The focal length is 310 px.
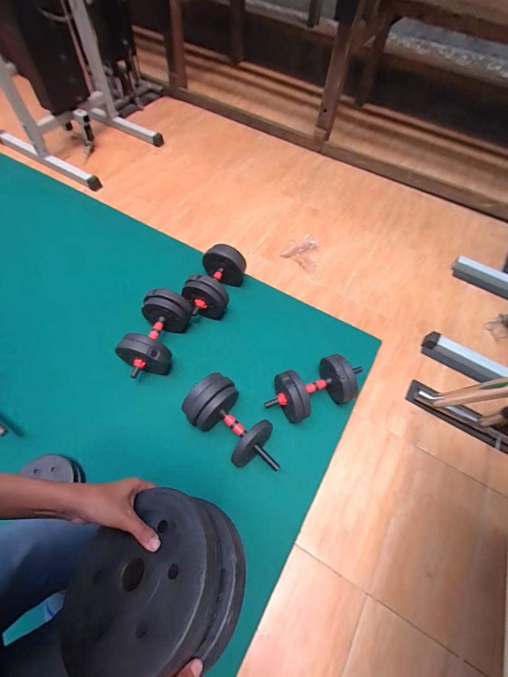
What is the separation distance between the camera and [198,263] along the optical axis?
1.569 metres

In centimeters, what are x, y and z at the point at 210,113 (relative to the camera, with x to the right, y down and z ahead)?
(-29.0, -151.9, 211.0)

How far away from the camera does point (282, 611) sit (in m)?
0.888

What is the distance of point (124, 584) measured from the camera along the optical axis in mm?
359

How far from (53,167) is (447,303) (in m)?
2.250

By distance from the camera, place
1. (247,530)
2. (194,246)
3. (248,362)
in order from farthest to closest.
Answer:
(194,246), (248,362), (247,530)

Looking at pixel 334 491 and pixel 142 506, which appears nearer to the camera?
pixel 142 506

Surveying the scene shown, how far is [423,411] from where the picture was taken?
1.204 meters

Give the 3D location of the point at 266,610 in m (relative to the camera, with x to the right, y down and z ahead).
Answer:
(0.037, 0.777, 0.895)

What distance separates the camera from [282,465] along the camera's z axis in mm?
1077

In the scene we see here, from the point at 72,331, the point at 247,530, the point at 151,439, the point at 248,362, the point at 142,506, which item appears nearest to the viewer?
the point at 142,506

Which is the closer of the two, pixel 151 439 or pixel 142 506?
pixel 142 506

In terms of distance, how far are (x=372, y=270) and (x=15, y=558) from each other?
158.0 cm

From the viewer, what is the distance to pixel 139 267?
171.8 cm

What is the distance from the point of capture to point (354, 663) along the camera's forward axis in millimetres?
852

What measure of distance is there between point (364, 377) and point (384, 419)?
17.3cm

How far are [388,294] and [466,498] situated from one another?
863 mm

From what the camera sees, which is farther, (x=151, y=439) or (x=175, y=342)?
(x=175, y=342)

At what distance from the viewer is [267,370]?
125.0cm

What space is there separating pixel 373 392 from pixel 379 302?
447 millimetres

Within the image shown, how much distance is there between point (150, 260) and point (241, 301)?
2.034 ft

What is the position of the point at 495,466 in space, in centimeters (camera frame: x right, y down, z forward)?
(84.8, 44.8, 110.0)

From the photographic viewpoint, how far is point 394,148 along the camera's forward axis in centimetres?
200.0
